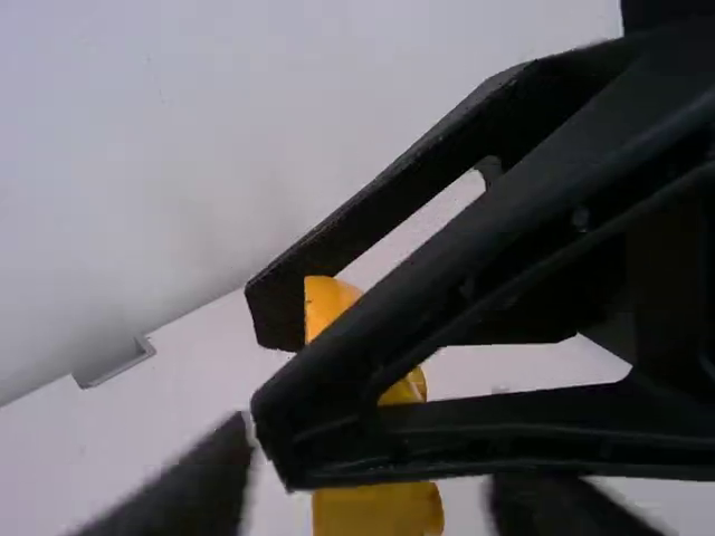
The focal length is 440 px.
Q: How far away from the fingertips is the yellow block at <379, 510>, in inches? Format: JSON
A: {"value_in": 0.7}
